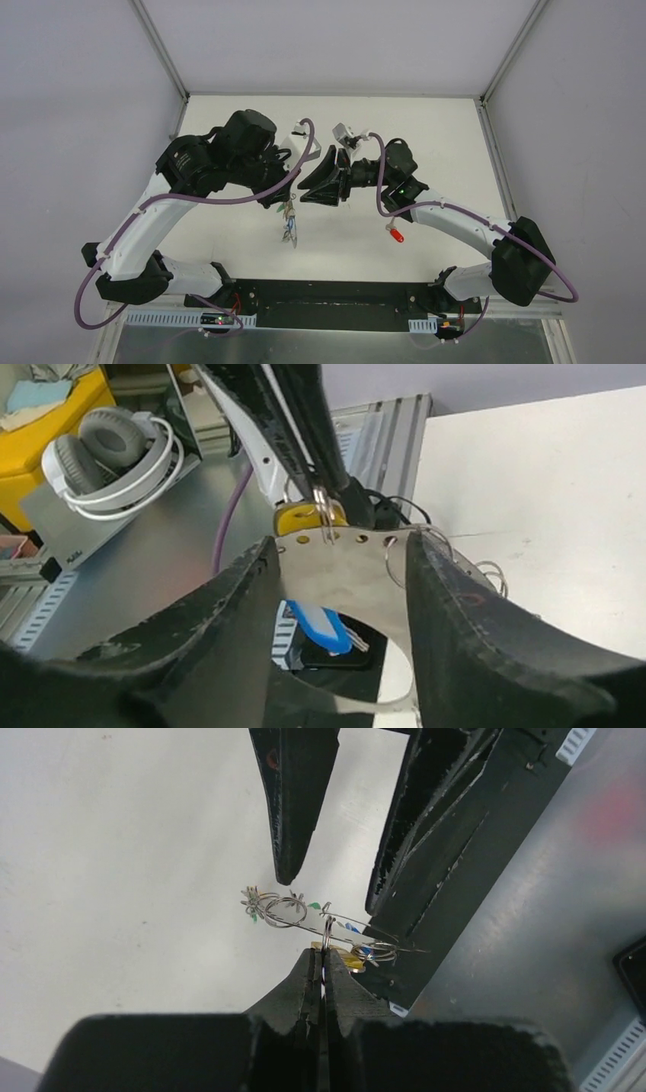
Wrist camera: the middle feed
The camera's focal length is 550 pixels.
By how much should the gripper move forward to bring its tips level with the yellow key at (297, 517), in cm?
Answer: Along the tool axis, the yellow key at (297, 517) sits beyond the tool tip by 2.1 centimetres.
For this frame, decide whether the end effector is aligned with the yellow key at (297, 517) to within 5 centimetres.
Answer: Yes
